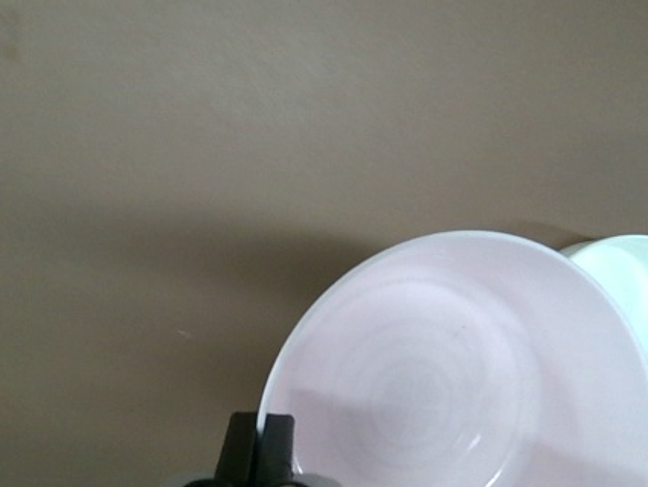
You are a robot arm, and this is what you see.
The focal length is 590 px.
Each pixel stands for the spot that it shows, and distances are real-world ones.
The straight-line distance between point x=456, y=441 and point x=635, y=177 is 25 cm.
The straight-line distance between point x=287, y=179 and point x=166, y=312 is 11 cm.
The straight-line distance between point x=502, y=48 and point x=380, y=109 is 8 cm.
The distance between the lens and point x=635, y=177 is 38 cm.
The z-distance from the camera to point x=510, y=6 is 36 cm.
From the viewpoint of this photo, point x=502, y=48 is 36 cm away.
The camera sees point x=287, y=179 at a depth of 36 cm.
